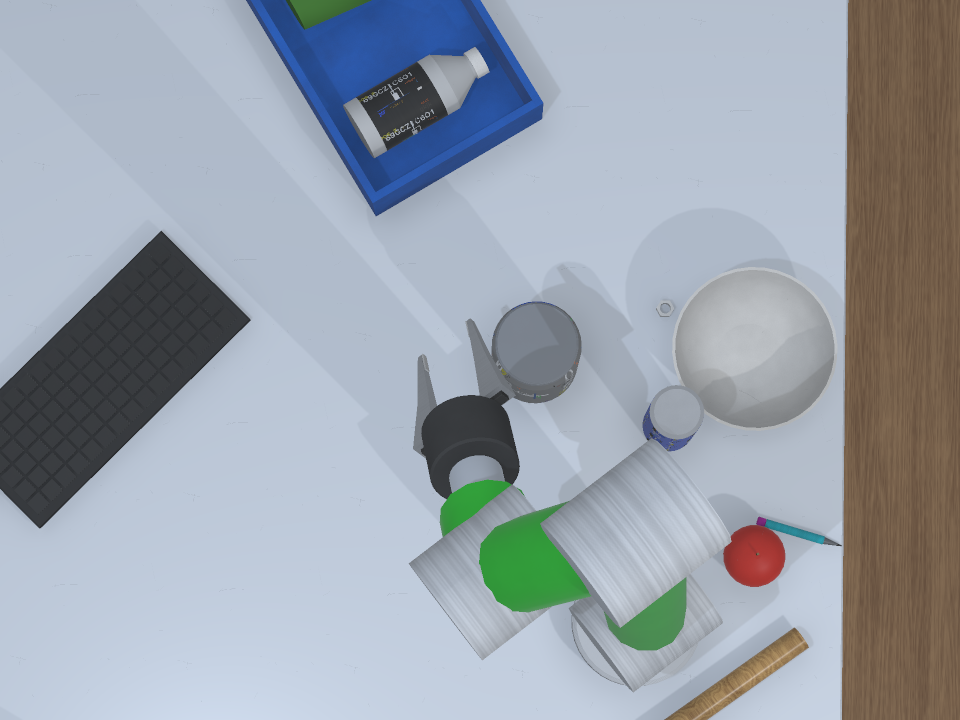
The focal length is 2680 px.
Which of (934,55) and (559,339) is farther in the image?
(934,55)

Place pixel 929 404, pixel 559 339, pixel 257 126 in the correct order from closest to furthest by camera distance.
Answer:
1. pixel 559 339
2. pixel 257 126
3. pixel 929 404

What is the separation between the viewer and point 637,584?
1998 millimetres

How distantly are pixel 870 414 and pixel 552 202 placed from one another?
3.094 feet

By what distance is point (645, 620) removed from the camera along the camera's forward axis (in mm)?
2266

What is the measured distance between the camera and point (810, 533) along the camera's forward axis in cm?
271.7

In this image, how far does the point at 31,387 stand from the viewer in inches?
107.51

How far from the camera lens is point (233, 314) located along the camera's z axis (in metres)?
2.742

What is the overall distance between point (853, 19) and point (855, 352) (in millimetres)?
455

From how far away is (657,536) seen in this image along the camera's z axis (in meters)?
1.993

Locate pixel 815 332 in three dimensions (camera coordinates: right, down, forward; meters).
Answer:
(0.340, -0.028, 2.720)

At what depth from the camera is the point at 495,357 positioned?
8.623 ft

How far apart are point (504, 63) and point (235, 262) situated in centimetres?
34.4

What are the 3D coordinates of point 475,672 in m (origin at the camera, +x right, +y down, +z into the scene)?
(-0.005, 0.315, 2.709)

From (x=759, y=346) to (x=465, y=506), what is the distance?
2.052 feet

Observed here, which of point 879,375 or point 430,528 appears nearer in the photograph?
point 430,528

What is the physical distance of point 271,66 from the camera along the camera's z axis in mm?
2789
